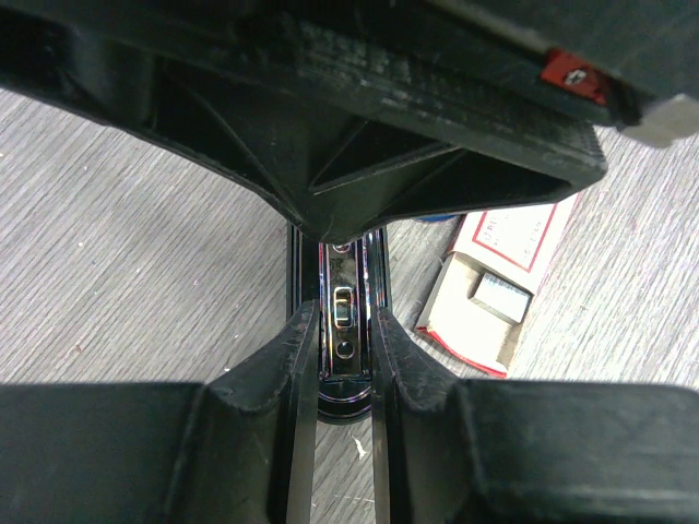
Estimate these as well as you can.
estimated 3D distance, the spot at pixel (557, 200) to the spot at pixel (695, 246): 165 mm.
less depth (the spot at pixel (434, 203) vs the spot at pixel (221, 365)): The spot at pixel (434, 203).
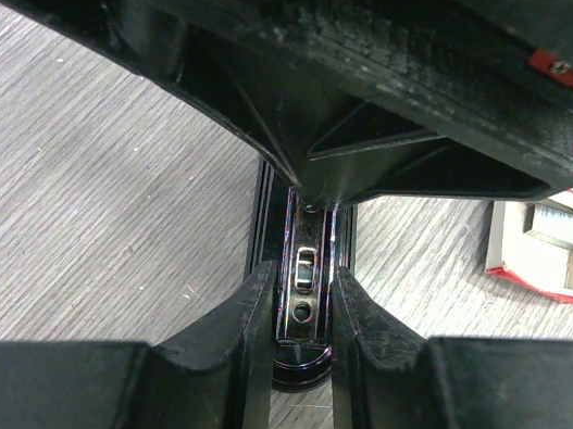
estimated 3D distance, the spot at pixel (5, 72) to the spot at pixel (300, 319): 162 mm.
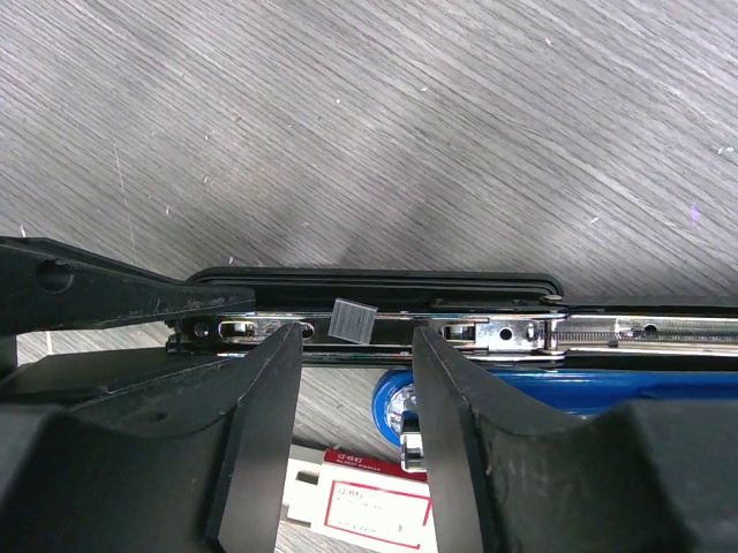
estimated 3D distance, the spot at pixel (89, 286) to the spot at pixel (27, 320): 16 mm.
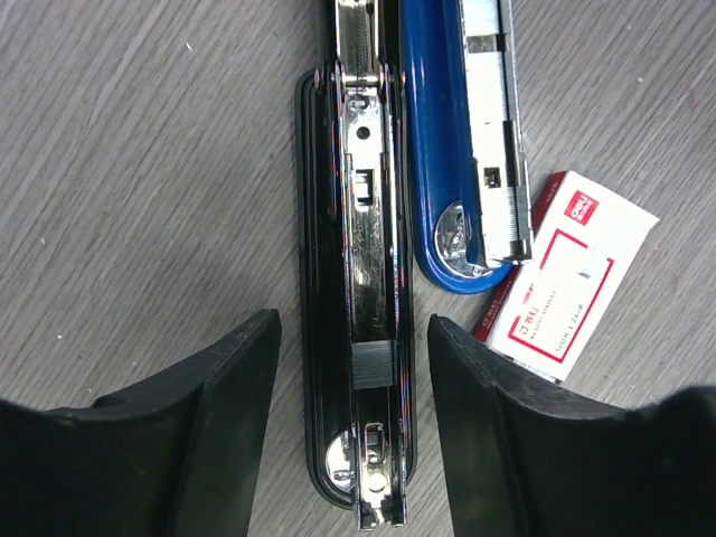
estimated 3D distance, the spot at pixel (542, 465) to the spot at pixel (411, 255): 104 mm.
